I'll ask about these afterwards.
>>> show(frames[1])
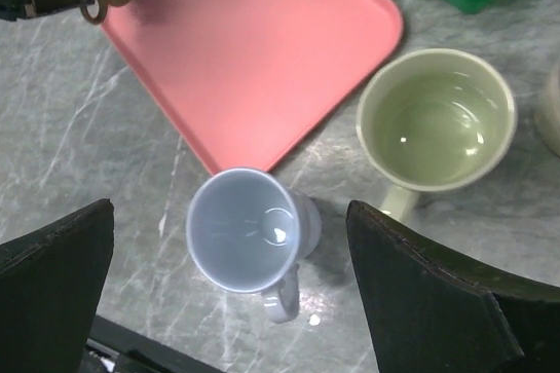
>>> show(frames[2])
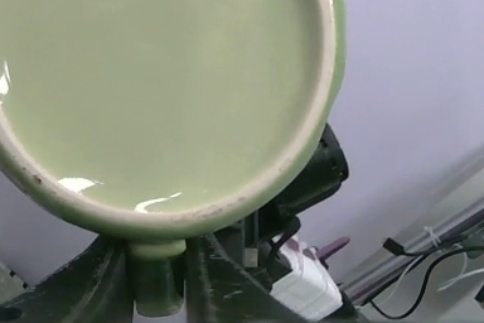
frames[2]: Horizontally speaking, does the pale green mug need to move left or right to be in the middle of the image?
right

